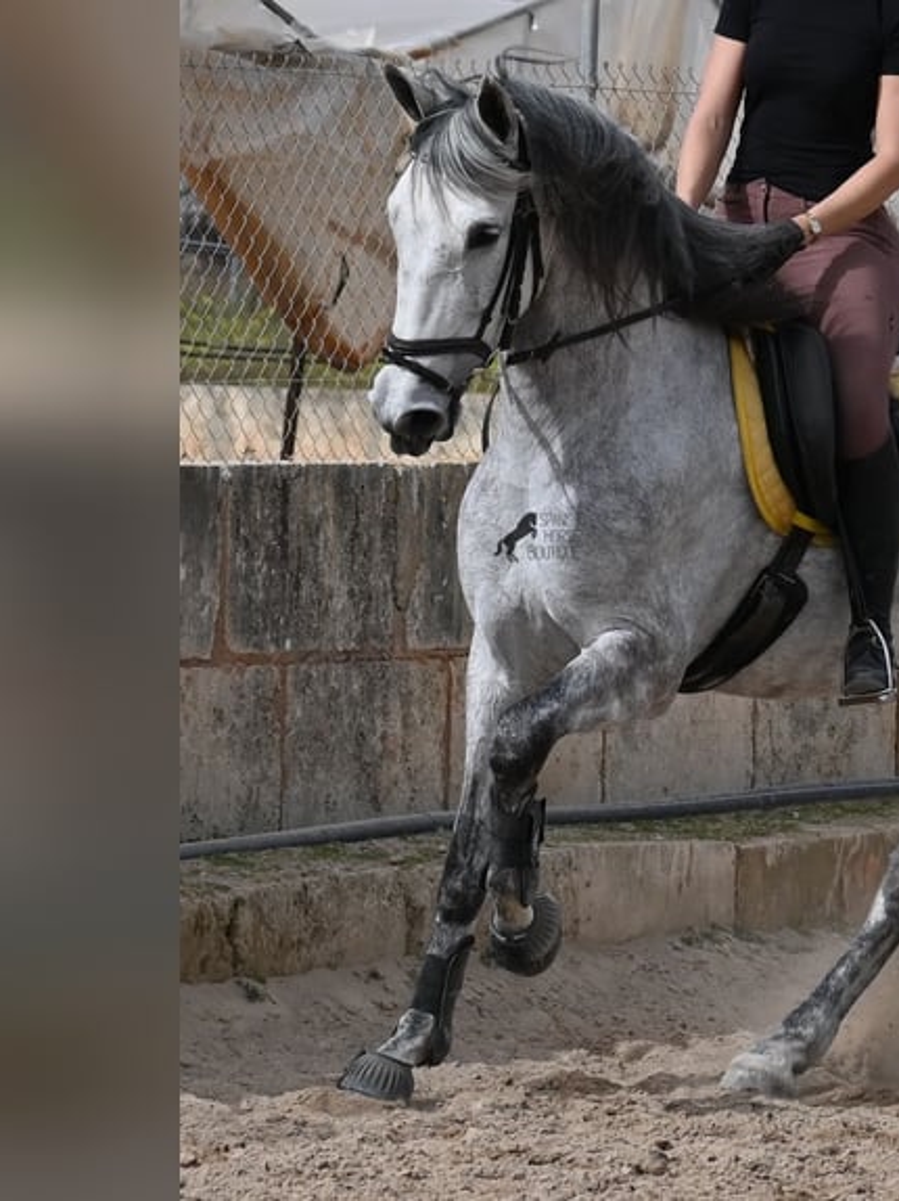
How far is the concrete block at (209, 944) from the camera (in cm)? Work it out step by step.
Opposite edges: (206, 896), (206, 982)
Physical size ≈ 22.5 cm
Apparent size = 982 - 896 = 86 px
Focal length ≈ 4530 px
Depth = focal length × physical size / apparent size = 4530 × 22.5 / 86 = 1185.2 cm
